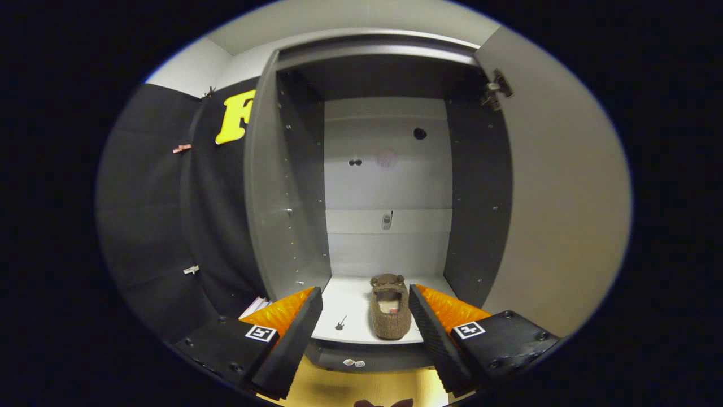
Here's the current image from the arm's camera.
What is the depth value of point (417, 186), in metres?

Around 0.464 m

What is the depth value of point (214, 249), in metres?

Around 0.613 m

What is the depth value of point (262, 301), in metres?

Around 0.492 m

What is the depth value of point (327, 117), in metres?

Around 0.443 m

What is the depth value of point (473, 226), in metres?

Around 0.338 m

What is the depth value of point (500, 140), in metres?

Around 0.216 m

